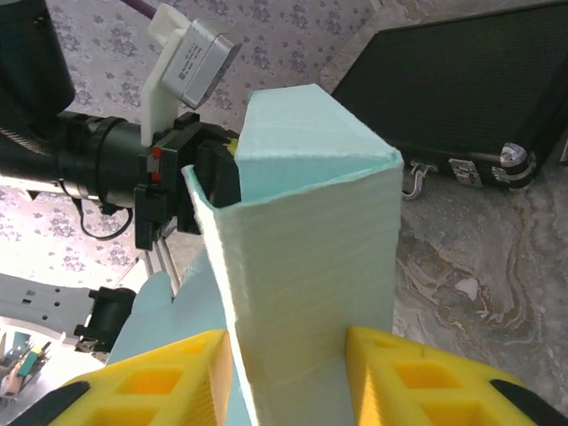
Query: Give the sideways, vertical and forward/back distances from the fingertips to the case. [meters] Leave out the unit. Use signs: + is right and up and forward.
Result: [0.192, 0.031, 0.314]
